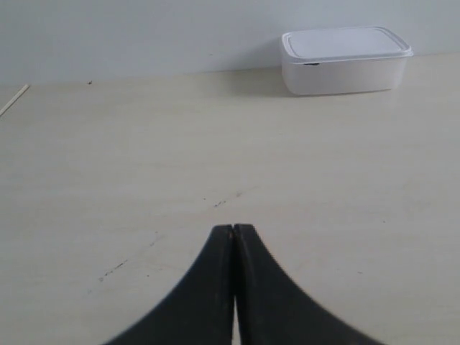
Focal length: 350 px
**What size is the container along its longest edge?
Options: 4.9 in | 16.2 in | 7.3 in | 10.8 in**
7.3 in

**At what distance from the camera does the container appear?
Options: 20.3 in | 30.4 in**
20.3 in

**If you stretched a string from the thin pale strip @ column 14, row 99 straight to the container @ column 345, row 60, how long would it be?
Options: 73.7 in | 135.4 in | 21.8 in | 40.1 in**
21.8 in

